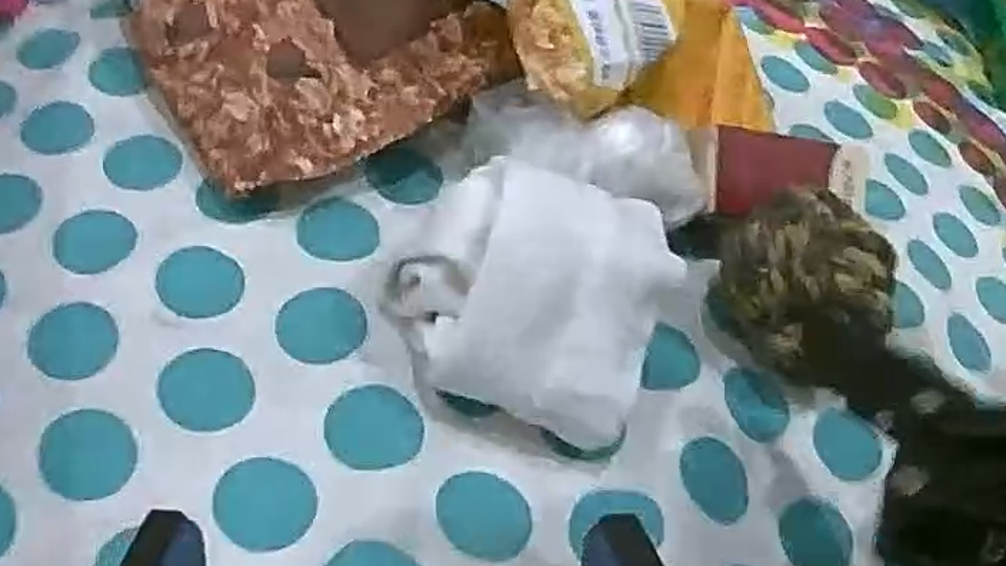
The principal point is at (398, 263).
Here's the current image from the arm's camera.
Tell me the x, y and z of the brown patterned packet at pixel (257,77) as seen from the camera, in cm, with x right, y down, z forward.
(-4.0, -6.5, 25.8)
